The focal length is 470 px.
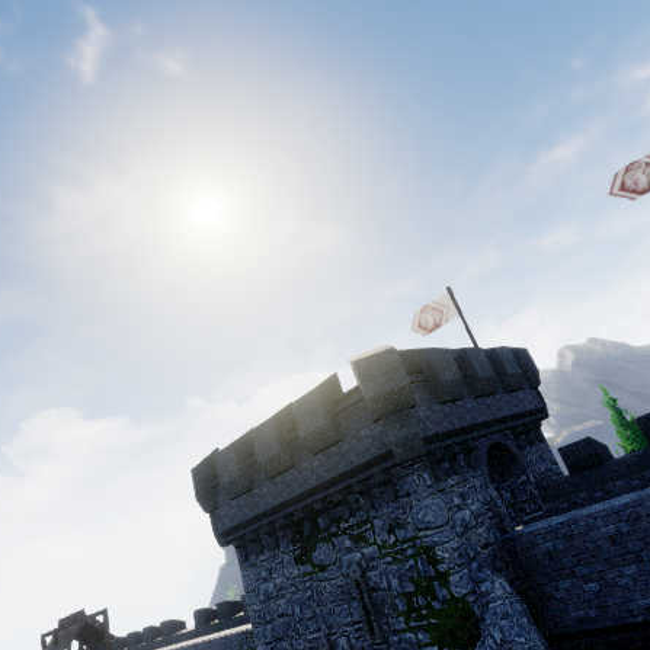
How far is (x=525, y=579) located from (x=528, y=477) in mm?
4270

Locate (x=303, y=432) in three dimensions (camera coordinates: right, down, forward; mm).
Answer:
(-625, 3447, 15662)

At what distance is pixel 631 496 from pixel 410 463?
5.94 metres

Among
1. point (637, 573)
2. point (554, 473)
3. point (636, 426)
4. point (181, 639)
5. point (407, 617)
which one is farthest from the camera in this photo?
point (181, 639)

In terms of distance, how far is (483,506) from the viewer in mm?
14920

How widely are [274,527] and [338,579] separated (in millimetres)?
3303

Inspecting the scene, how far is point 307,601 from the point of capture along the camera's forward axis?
1664 cm

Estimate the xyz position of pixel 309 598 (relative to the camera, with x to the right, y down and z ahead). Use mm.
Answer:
(-424, 9034, 16593)

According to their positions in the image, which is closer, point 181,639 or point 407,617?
point 407,617

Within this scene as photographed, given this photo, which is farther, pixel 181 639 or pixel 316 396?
pixel 181 639

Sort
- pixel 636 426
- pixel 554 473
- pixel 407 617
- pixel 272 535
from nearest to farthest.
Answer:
pixel 407 617
pixel 272 535
pixel 554 473
pixel 636 426

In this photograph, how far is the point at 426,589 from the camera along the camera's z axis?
43.6 ft

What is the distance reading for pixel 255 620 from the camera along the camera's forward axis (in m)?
18.6

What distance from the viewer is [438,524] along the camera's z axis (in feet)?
43.8

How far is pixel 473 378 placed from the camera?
671 inches

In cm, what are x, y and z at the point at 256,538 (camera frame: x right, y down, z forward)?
(-242, 787, 1846)

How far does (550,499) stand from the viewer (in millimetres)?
17006

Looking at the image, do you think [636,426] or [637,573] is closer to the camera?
[637,573]

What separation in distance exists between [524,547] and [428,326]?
38.5 feet

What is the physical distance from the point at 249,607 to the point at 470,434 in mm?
10717

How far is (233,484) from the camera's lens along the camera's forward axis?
18428mm

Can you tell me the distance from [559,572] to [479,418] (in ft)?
16.2

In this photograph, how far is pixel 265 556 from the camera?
1834 cm
